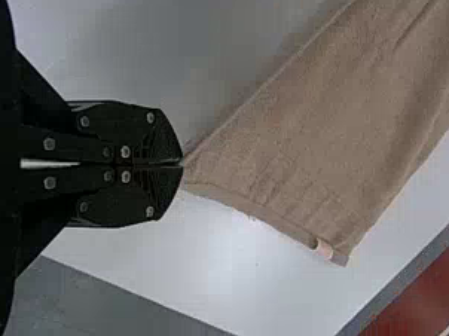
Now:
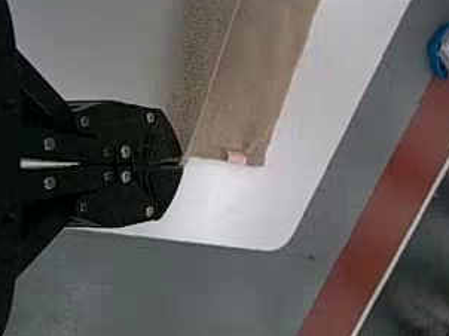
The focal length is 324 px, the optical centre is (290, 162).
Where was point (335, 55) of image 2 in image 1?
[435, 178]
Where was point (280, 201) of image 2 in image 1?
[323, 309]
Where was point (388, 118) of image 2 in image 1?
hidden
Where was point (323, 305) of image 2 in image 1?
out of view
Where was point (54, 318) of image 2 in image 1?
[52, 308]
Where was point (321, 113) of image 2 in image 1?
[400, 232]
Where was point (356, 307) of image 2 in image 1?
out of view
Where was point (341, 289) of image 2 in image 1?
out of view
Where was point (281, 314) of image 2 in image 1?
out of view
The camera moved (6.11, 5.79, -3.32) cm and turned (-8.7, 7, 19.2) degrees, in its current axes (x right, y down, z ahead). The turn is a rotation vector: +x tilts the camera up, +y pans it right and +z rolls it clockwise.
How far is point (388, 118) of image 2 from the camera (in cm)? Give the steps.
Same point in image 1: hidden, so can't triangulate
Depth: about 200.9 cm
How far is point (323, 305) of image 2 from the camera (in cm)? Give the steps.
Same point in image 1: out of view, so can't triangulate
Depth: about 238.7 cm
